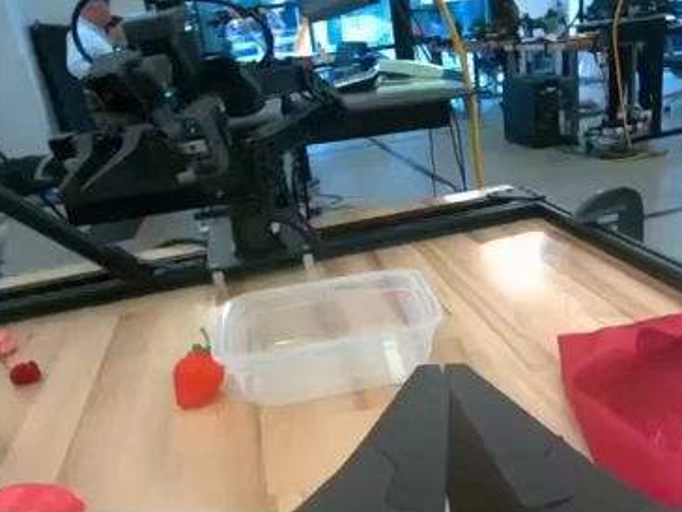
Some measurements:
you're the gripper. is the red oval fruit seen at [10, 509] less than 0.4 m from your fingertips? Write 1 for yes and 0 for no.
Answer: 1
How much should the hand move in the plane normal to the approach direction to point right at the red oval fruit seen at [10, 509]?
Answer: left 0.212 m and down 0.169 m
